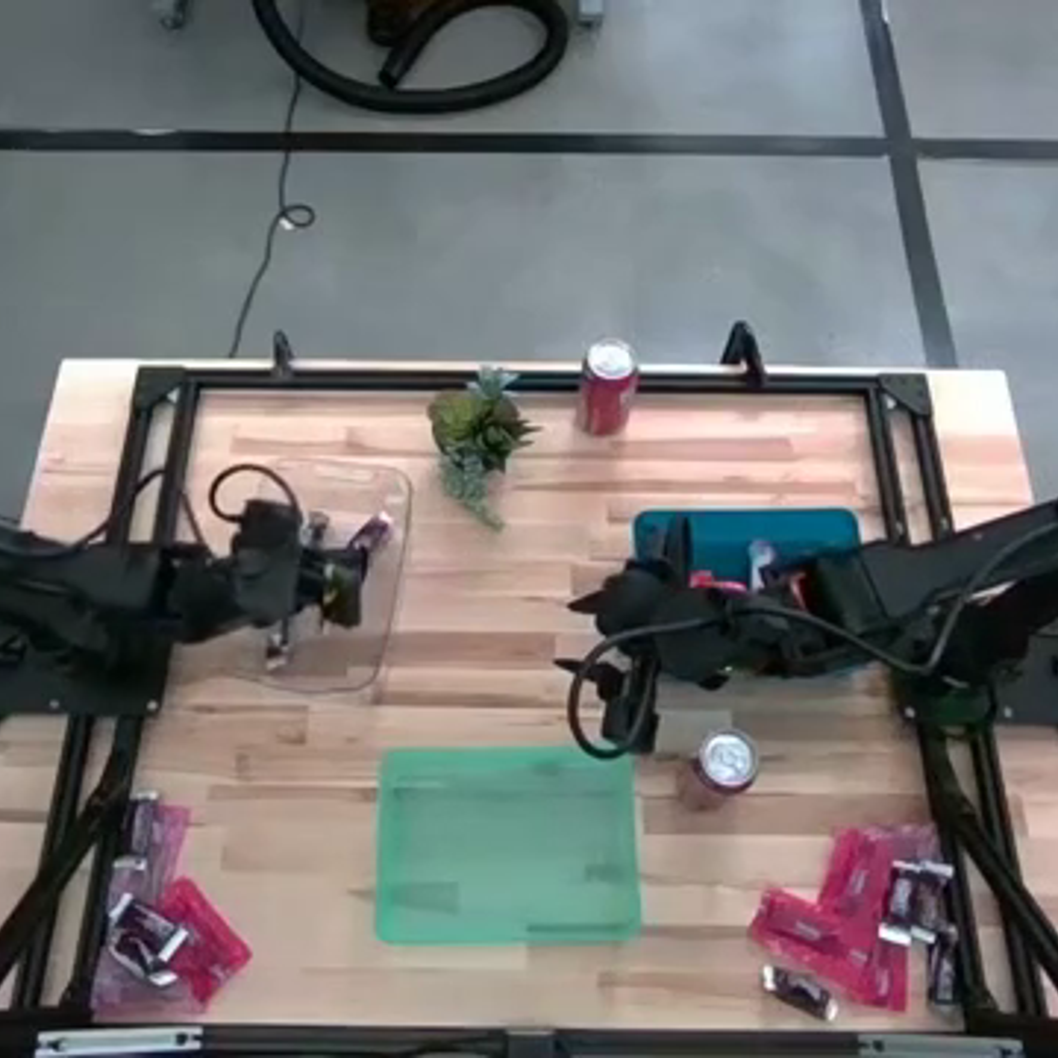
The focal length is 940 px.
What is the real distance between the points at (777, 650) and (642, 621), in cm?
9.9
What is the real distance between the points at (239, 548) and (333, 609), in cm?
14.9
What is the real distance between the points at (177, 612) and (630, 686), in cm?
39.0
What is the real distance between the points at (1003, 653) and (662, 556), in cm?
37.6
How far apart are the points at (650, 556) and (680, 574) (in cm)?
3.5
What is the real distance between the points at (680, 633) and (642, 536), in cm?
15.3
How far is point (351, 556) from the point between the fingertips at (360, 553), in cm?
2.2
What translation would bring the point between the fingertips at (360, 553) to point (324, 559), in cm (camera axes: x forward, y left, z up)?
-7.3, 2.3, -0.4
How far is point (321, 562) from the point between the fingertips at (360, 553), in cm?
8.1
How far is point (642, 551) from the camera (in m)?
0.762
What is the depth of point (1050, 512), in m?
0.640
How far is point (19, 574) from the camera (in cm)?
75.5
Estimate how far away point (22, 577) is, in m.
0.757
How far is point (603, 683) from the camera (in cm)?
73.3
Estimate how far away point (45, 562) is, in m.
0.770
